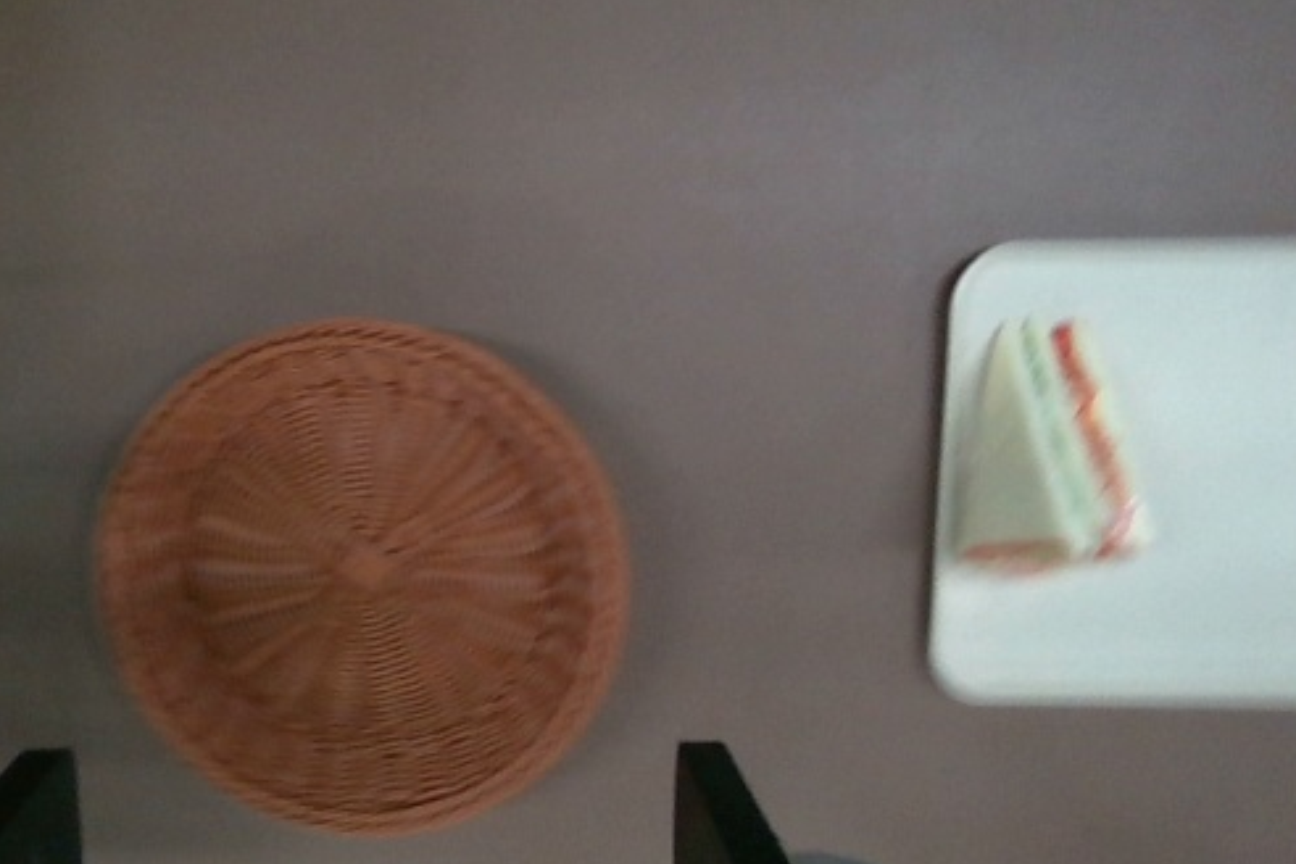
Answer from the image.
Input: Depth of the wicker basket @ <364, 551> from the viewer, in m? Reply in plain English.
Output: From the lens, the wicker basket @ <364, 551> is about 0.597 meters away.
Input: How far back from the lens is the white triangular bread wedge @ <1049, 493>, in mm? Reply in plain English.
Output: The white triangular bread wedge @ <1049, 493> is at a depth of 569 millimeters.
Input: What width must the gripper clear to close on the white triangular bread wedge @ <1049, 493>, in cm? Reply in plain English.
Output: Side to side, the width of the white triangular bread wedge @ <1049, 493> is about 8.6 centimeters.
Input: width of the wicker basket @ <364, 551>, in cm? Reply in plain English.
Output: To fit around the wicker basket @ <364, 551>, the fingers should spread 29.1 centimeters.
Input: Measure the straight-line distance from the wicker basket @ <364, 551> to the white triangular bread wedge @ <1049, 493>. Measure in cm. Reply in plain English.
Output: In the real scene, the wicker basket @ <364, 551> and the white triangular bread wedge @ <1049, 493> are separated by 39.0 centimeters, point to point.
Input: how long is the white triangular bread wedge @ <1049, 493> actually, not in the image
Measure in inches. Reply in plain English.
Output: The longest measurement of the white triangular bread wedge @ <1049, 493> is around 5.3 inches.
